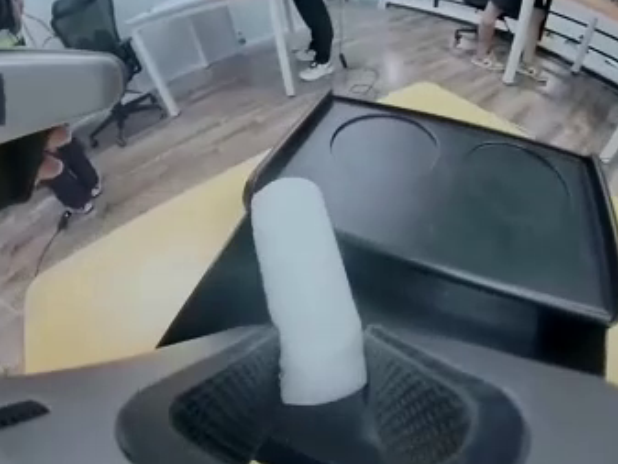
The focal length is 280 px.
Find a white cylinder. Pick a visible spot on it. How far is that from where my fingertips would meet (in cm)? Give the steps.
Where the fingertips would meet: pixel (305, 324), depth ~ 10.7 cm
White cylinder: pixel (305, 283), depth ~ 10.8 cm
Forward = object depth - fingertip depth = 10.8 - 10.7 = 0.1 cm
Right of the fingertips ~ 0.0 cm
Down from the fingertips ~ -1.7 cm
Distance = sqrt(forward**2 + right**2 + down**2) = sqrt(0.1**2 + 0.0**2 + (-1.7)**2) = 1.7 cm
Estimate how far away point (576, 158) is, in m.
0.18
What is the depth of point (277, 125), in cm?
170.7
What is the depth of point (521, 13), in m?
1.37
